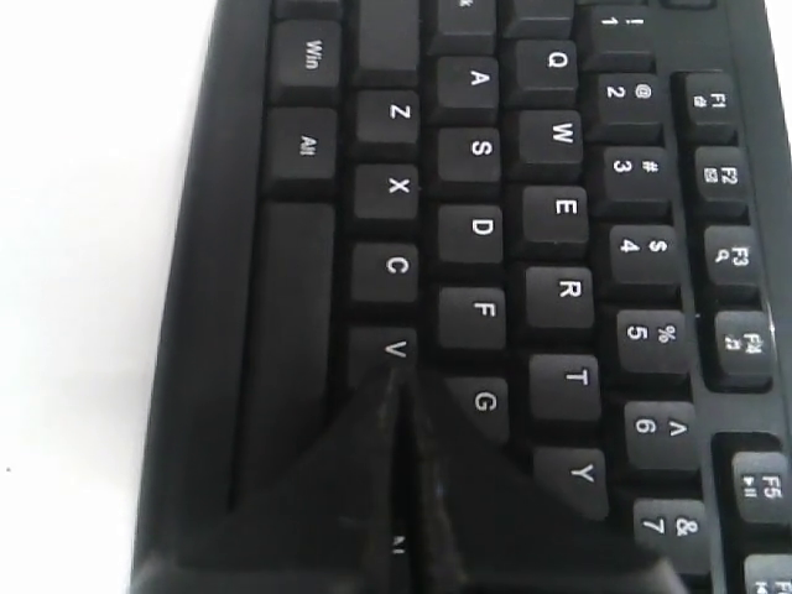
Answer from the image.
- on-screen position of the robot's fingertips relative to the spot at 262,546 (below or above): above
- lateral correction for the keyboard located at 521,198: right
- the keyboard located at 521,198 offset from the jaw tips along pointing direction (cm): 3.5
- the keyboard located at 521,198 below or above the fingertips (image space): above
